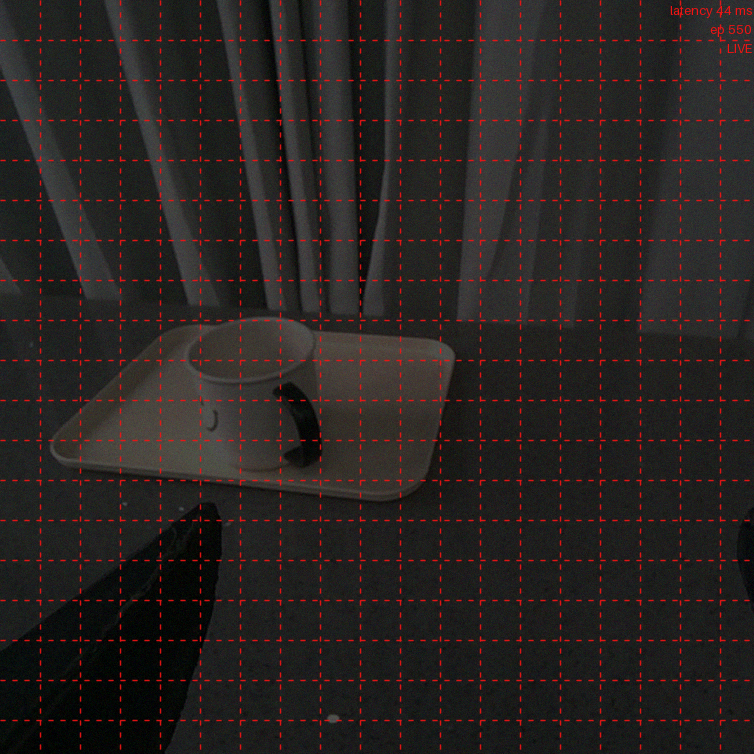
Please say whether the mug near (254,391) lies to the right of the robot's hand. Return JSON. {"estimate": false}
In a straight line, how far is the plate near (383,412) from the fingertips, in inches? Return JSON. {"estimate_in": 17.3}
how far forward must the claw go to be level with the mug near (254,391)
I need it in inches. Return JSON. {"estimate_in": 11.3}
